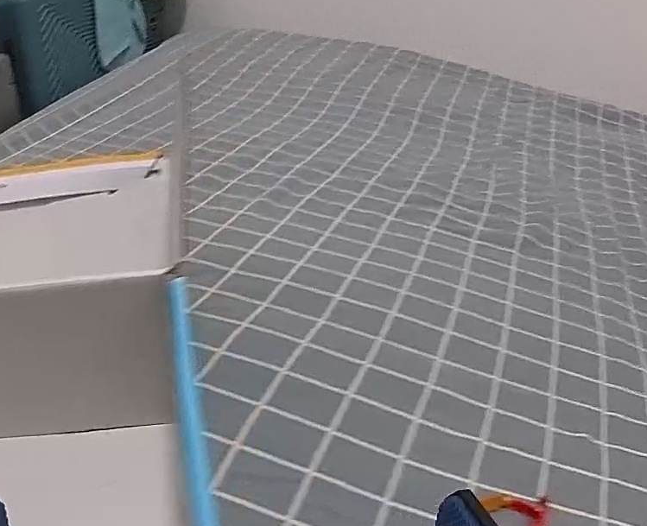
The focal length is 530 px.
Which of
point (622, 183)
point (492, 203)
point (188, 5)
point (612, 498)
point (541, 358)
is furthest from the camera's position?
point (188, 5)

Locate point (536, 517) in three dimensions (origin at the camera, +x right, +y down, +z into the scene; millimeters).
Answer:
(143, 153, 292)

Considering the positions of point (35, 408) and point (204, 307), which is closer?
point (35, 408)

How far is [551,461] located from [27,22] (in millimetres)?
1054

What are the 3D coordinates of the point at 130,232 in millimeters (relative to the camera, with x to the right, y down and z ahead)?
(-176, -31, 468)

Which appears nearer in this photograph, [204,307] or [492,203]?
[204,307]

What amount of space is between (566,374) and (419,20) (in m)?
0.908

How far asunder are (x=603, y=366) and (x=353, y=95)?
666mm

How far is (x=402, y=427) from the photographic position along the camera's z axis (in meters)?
0.350

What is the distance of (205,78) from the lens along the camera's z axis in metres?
0.977

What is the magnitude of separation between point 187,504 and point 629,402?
0.371 m

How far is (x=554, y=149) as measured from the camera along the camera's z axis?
34.09 inches

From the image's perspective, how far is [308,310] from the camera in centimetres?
44.9

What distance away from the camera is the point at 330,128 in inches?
33.06

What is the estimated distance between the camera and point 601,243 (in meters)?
0.644

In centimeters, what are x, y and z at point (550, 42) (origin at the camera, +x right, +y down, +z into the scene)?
(49.9, -48.2, 100.3)

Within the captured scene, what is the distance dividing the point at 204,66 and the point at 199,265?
0.682m

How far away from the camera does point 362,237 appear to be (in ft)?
1.879

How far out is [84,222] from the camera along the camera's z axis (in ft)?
1.498

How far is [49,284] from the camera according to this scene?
9.43 inches

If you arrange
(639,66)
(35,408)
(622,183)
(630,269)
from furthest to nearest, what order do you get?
1. (639,66)
2. (622,183)
3. (630,269)
4. (35,408)

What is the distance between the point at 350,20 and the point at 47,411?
3.578 ft

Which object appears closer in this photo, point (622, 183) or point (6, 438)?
point (6, 438)
